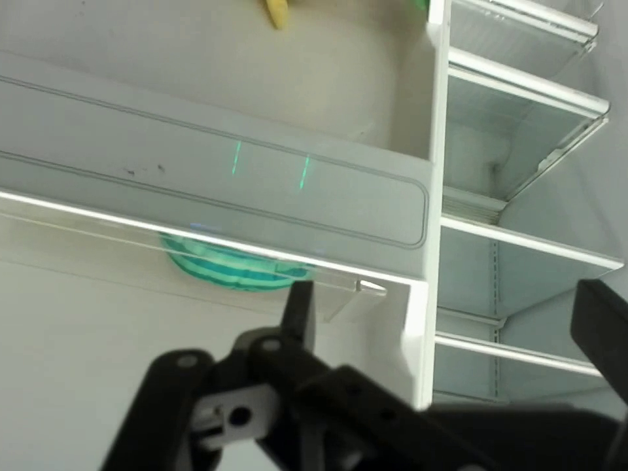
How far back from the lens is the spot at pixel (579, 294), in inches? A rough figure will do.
6 inches
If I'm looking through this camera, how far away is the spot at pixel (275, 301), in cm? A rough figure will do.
42 centimeters
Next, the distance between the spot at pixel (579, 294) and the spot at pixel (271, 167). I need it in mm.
196 millimeters
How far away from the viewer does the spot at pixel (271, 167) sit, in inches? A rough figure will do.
12 inches
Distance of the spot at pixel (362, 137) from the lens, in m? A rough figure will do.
0.52 meters
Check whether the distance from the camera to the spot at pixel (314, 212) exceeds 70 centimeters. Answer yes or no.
No
